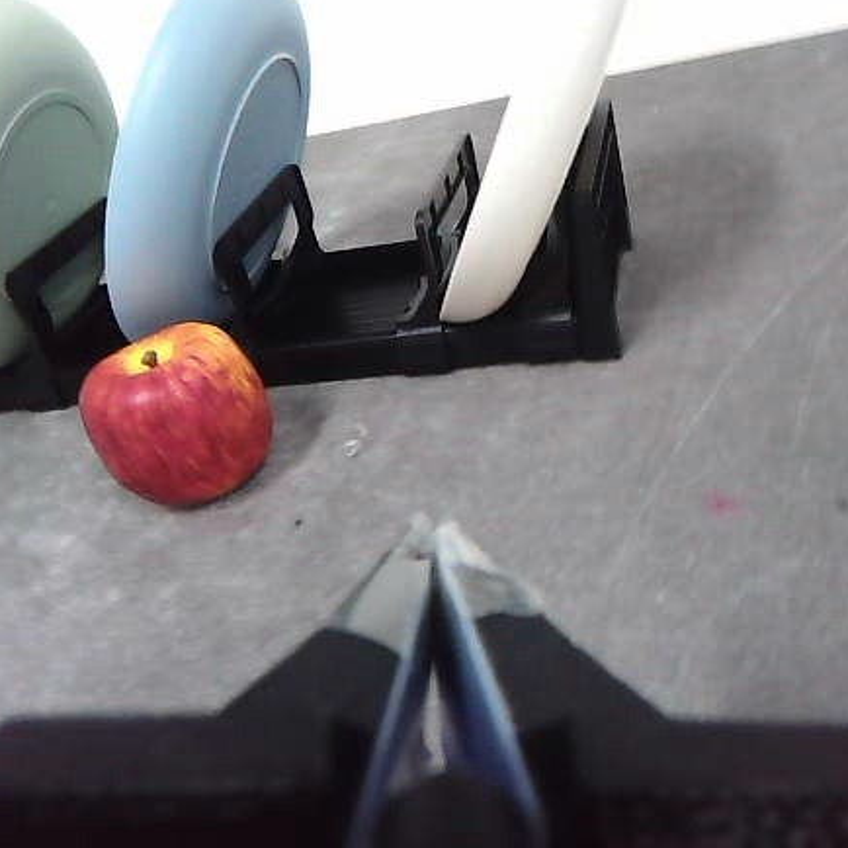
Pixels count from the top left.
the apple at (x=174, y=407) horizontal side vs hand: Left.
the plate at (x=0, y=129) along-axis offset from fingertips: 0.31 meters.
the plate at (x=0, y=129) left-right offset relative to the gripper: 0.20 meters left.
gripper advance to level with the apple at (x=174, y=407): 0.20 meters.
